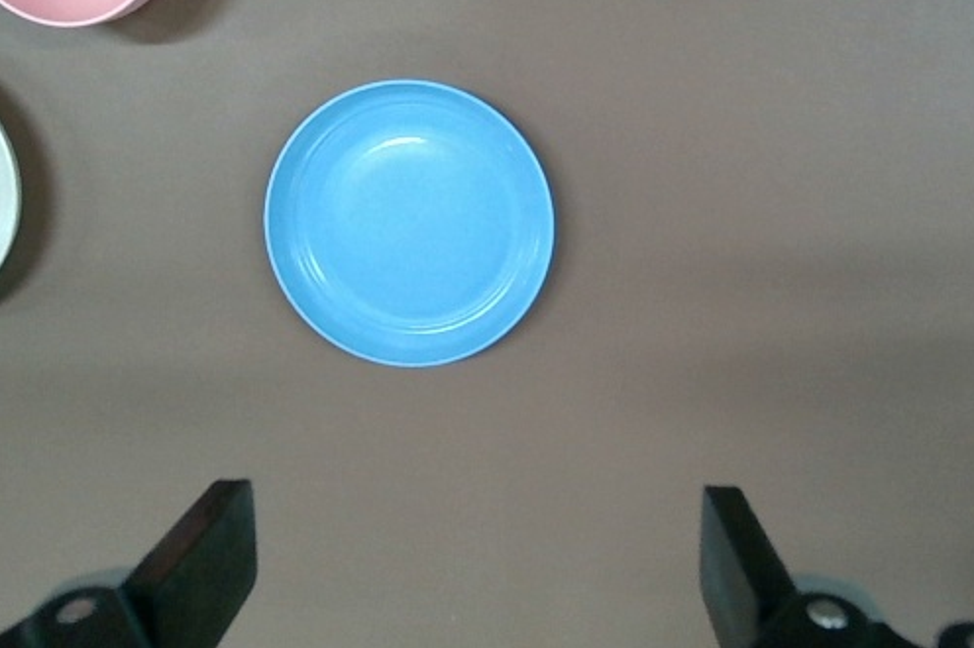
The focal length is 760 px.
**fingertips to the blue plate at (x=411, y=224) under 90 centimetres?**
yes

